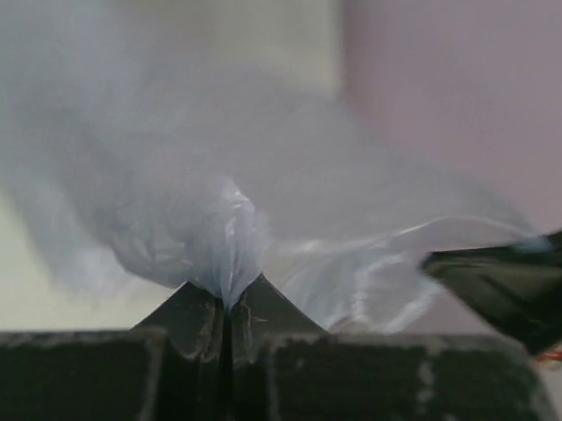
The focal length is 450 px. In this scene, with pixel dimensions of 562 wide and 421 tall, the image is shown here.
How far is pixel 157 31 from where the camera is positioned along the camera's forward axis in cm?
47.1

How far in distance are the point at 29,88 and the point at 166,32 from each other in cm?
19.3

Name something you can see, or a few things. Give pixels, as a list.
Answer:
- film (208, 206)

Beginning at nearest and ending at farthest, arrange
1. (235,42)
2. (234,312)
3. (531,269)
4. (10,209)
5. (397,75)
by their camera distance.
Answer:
(234,312) < (531,269) < (10,209) < (235,42) < (397,75)

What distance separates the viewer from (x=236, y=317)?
3.38 inches

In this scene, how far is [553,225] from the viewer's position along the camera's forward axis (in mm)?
709

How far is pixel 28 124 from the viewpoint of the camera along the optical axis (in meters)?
0.34

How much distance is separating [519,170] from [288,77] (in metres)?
0.38

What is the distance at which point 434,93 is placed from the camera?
77.3 cm

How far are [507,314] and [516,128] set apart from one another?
48.2 centimetres

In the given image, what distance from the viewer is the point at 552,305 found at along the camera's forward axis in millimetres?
309

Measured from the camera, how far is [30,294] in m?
0.38

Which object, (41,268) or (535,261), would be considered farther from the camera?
(41,268)

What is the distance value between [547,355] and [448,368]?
0.32 m

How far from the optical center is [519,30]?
26.87 inches

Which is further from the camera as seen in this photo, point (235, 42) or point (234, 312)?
point (235, 42)

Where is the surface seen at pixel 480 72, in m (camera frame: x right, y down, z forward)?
(0.308, -0.217, 0.726)

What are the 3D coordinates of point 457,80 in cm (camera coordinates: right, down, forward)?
(28.1, -21.0, 74.7)
